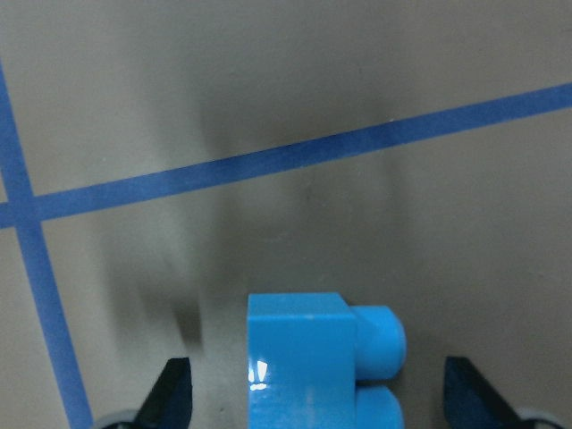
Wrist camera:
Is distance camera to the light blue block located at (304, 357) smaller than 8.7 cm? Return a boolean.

False

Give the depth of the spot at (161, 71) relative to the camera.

15.9 cm.

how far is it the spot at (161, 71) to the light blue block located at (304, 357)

11.8 cm.

